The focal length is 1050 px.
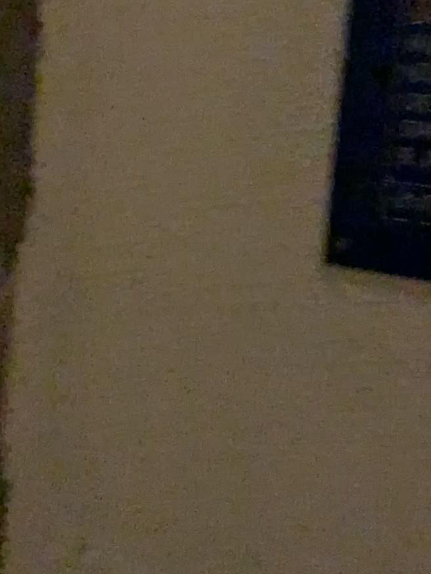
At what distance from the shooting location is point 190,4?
0.57 metres

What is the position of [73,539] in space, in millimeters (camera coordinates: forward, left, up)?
(668, 87, -155)

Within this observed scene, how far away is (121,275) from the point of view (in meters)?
0.62

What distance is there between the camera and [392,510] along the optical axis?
0.57 m

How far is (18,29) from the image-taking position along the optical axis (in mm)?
621

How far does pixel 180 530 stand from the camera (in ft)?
2.06

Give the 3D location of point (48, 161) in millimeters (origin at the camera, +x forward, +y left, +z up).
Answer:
(626, 99, 74)

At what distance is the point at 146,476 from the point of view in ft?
2.08

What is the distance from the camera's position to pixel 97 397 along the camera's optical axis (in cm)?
64

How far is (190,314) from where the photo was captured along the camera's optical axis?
1.98ft

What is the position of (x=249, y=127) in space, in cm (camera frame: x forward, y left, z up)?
(57, -2, 9)

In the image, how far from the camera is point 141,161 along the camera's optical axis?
60 cm
